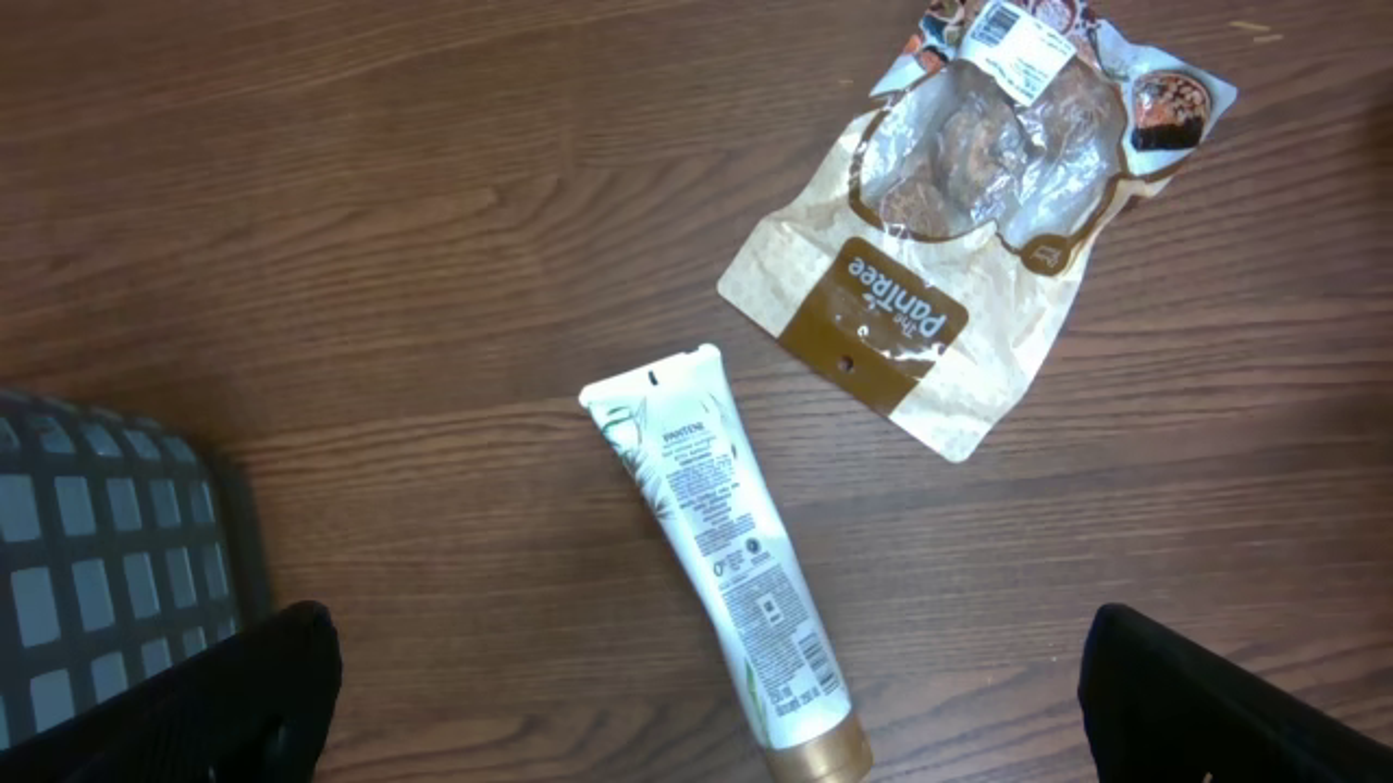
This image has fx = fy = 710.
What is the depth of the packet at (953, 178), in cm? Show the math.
Actual span ≈ 13.7 cm
Endpoints: (865, 115), (1083, 270)
Span in pixels = √((1083 − 865)² + (270 − 115)²) = 267 px
Depth = focal length × actual span ÷ span in pixels = 710 × 13.7 ÷ 267 = 36.4 cm
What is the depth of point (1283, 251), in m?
0.36
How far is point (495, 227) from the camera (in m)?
0.39
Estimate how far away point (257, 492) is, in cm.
39.1
